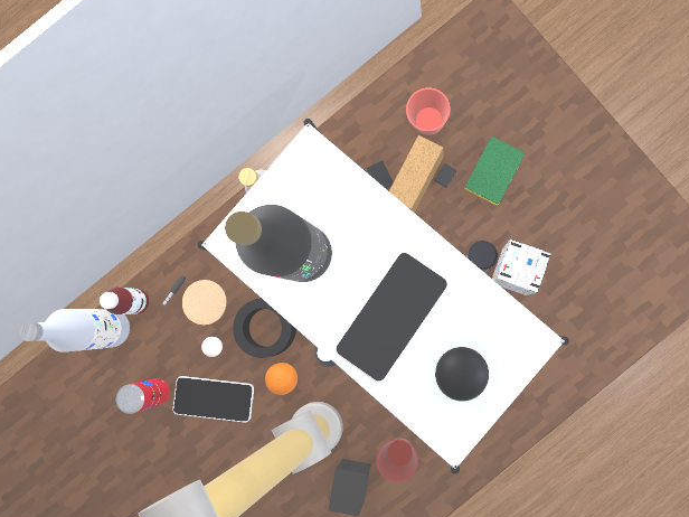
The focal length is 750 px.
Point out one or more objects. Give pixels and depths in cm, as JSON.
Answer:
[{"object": "coaster", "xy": [204, 302], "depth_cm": 153.2}, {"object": "phone", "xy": [213, 398], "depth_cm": 151.1}, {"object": "block", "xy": [445, 175], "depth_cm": 147.2}]

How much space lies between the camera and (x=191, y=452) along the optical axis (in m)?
1.52

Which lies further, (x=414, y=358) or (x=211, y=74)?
(x=211, y=74)

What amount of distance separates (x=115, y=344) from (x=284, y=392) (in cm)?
35.2

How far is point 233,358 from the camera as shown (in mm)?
1519

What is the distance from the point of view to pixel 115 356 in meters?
1.55

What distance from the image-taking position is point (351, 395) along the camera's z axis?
148.2 centimetres

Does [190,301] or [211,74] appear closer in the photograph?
[190,301]

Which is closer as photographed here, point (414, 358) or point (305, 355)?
point (414, 358)

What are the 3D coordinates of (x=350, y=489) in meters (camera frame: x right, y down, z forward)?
(0.012, 0.419, 1.371)

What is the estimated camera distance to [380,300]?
973 mm

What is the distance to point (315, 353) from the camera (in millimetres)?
1394

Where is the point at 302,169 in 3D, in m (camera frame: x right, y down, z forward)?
(-0.055, -0.118, 1.008)

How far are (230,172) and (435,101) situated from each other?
1006 millimetres

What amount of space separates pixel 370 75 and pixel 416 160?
3.126 ft

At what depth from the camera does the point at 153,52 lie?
1.48 metres

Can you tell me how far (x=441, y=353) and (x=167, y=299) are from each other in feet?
2.44

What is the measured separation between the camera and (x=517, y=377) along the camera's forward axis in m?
0.95
